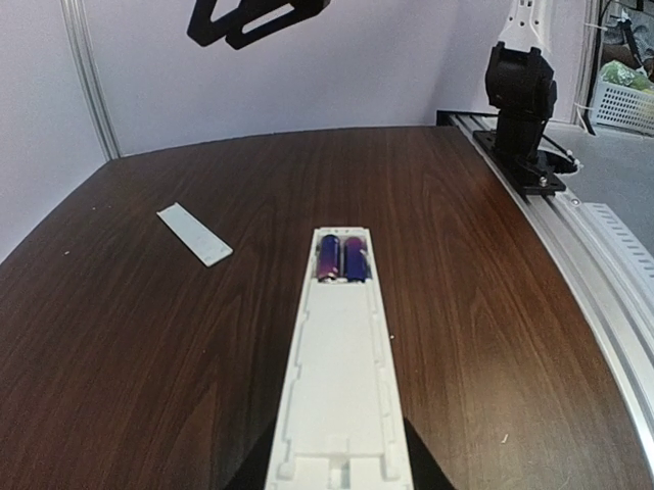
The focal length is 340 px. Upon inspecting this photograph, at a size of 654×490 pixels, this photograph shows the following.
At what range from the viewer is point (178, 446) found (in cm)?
16.9

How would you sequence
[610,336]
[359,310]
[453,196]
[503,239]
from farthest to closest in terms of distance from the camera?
1. [453,196]
2. [503,239]
3. [610,336]
4. [359,310]

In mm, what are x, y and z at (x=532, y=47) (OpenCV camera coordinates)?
(226, -238, 300)

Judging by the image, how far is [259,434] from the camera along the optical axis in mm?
176

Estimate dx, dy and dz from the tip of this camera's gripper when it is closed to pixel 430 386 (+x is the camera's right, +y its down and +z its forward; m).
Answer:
(0.057, 0.026, 0.100)

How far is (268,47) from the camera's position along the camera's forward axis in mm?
533

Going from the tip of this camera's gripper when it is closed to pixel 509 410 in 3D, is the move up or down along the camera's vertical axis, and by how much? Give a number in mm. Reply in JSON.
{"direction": "down", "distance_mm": 39}

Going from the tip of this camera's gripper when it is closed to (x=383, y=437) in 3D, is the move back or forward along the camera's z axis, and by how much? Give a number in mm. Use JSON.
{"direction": "back", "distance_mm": 26}

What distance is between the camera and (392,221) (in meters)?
0.332

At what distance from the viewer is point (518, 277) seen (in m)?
0.257

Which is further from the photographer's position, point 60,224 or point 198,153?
point 198,153

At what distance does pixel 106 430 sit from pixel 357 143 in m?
0.476

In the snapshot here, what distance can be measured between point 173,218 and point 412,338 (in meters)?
0.300

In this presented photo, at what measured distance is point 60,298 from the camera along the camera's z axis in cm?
28.0

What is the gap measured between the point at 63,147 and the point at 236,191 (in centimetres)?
43.4

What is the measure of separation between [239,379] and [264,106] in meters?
0.541

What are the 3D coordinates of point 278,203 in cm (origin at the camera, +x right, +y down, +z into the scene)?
(-6.3, -5.7, 37.6)

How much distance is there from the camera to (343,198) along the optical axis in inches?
14.76

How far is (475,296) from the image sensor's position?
0.808ft

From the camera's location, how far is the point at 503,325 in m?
0.222

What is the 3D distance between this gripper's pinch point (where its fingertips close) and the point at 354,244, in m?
0.082

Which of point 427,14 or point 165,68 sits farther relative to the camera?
point 165,68

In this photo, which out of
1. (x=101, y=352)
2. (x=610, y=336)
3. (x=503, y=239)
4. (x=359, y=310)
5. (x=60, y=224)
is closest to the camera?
(x=359, y=310)

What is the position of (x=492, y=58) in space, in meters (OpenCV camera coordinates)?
(0.190, -0.239, 0.342)

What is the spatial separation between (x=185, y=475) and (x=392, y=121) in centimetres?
62.4

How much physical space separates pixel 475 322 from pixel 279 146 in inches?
16.29

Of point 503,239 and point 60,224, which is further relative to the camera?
point 60,224
